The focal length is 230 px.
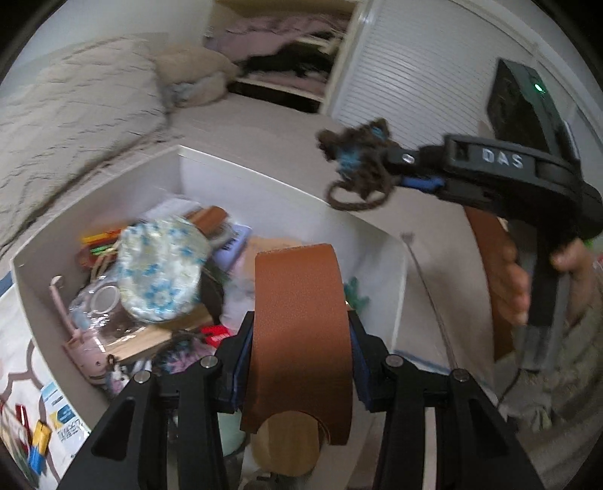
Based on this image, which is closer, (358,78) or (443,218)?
(443,218)

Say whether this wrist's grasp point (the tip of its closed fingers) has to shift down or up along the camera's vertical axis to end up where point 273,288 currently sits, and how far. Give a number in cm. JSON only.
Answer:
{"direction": "up", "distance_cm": 2.1}

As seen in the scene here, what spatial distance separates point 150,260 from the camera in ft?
0.53

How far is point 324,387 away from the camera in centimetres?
8.5

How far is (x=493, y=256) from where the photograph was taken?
0.41 m

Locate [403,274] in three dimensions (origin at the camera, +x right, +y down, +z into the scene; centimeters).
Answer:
(8.9, 1.3, 18.4)

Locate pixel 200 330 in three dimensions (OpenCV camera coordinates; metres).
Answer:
(-0.079, 0.057, 0.166)

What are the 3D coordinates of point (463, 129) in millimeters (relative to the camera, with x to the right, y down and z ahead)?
(655, -518, 638)

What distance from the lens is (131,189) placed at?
0.21m

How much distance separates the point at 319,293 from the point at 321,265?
0.63 inches

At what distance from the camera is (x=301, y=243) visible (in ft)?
0.88

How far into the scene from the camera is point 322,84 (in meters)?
0.84

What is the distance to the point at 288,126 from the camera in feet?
2.29

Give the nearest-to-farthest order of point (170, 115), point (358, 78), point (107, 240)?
1. point (107, 240)
2. point (170, 115)
3. point (358, 78)

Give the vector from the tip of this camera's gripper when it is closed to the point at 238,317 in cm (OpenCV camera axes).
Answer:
(-4.5, 0.8, 3.5)

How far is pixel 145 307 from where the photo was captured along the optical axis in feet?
0.44

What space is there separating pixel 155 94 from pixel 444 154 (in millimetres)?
726

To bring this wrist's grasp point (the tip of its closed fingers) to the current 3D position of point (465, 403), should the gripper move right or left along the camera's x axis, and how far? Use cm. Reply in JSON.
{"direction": "right", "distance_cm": 5.5}

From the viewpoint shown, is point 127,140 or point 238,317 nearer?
point 238,317

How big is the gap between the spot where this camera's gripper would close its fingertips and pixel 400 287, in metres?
0.10

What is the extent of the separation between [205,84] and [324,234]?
0.90 m

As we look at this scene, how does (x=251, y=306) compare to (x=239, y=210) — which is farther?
(x=239, y=210)

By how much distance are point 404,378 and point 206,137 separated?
2.231ft

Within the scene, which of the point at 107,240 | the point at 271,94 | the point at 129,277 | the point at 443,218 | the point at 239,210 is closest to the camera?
the point at 129,277

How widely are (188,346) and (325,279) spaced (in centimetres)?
8.8

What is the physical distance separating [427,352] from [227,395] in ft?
0.99

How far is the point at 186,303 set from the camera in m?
0.14
